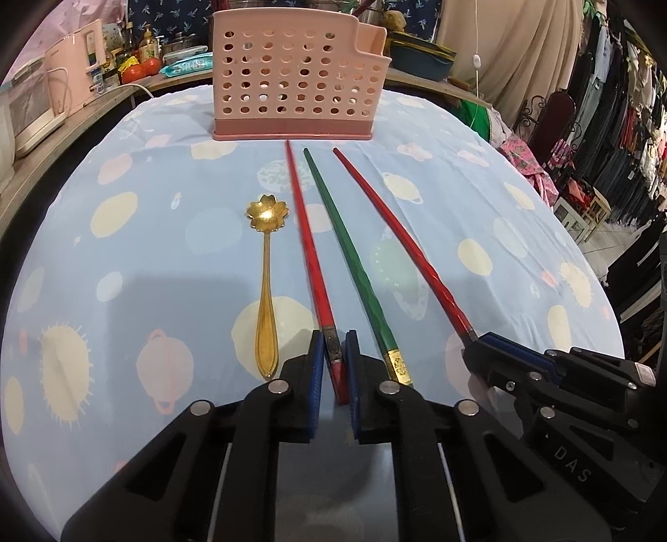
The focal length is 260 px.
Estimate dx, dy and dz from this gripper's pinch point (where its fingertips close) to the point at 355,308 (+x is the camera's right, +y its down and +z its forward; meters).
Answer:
(0.012, -0.014, 0.010)

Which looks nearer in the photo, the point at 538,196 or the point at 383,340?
the point at 383,340

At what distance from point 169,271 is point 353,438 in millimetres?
139

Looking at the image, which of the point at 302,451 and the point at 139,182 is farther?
the point at 139,182

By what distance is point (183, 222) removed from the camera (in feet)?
0.520

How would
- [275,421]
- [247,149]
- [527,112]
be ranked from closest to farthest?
[275,421] → [247,149] → [527,112]

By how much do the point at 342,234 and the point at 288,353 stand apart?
0.085 m

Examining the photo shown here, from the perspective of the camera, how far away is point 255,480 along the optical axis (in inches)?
1.61

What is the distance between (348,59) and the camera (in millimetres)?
189

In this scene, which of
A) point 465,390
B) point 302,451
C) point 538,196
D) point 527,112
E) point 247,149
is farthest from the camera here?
point 527,112

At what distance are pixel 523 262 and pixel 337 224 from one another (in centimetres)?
17.3

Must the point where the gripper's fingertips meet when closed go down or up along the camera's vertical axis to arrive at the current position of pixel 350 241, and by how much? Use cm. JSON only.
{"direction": "up", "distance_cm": 5.4}

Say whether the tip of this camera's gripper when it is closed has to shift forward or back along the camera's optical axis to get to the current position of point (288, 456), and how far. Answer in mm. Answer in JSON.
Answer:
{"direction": "back", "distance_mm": 40}

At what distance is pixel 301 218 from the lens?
172 millimetres

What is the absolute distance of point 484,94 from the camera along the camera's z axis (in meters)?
0.951

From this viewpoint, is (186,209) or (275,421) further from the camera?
(186,209)

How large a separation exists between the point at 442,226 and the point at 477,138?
1.073 feet

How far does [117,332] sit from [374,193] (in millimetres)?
208

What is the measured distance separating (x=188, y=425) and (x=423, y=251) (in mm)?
169

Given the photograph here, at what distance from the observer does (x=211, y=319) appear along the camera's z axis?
123 millimetres

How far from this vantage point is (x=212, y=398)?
0.327 ft

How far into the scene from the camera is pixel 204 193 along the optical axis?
178 millimetres

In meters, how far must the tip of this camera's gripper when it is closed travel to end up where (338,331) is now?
0.004

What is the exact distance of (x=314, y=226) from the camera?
0.172 m

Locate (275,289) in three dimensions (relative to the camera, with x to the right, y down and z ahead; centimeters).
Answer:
(-3.2, 1.1, 14.0)

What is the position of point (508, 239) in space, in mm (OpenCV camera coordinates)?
(166, -29, 202)

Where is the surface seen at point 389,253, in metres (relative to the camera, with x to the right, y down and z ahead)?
(0.037, -0.012, 0.168)
